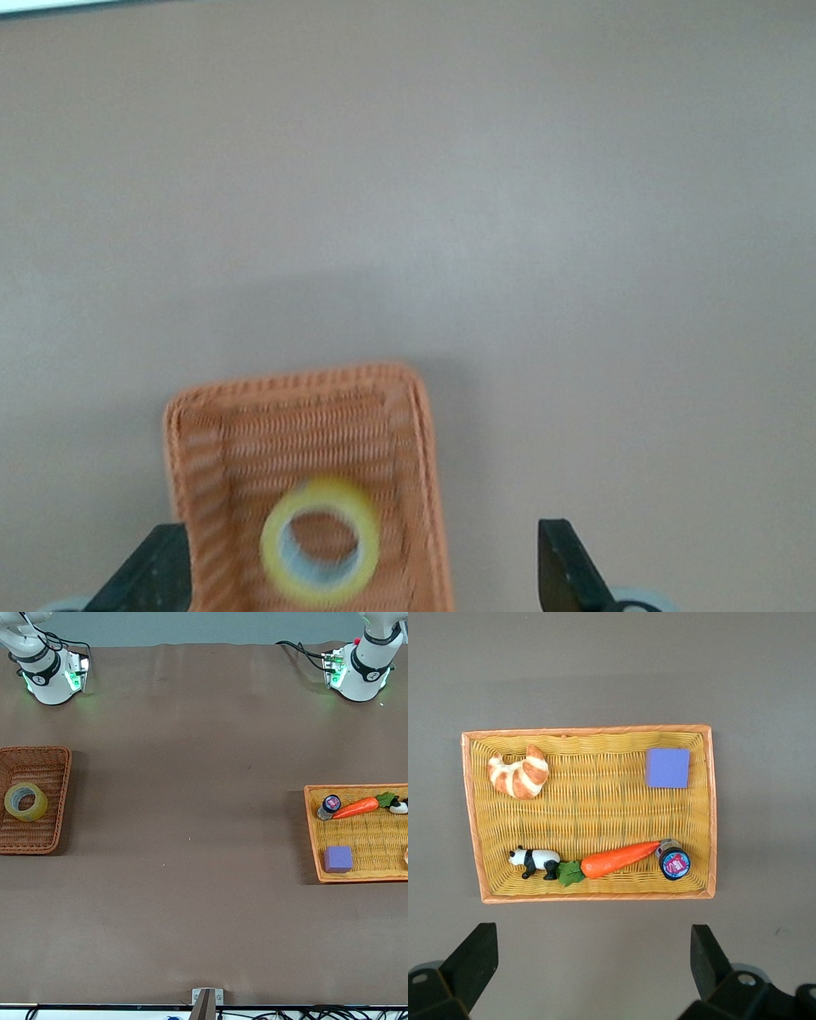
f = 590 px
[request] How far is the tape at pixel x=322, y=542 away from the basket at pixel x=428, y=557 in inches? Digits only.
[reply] 4.4
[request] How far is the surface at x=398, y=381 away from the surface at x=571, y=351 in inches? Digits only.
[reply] 7.3
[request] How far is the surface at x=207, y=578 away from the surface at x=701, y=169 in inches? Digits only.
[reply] 24.9
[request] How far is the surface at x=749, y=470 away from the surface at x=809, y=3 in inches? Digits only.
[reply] 18.9
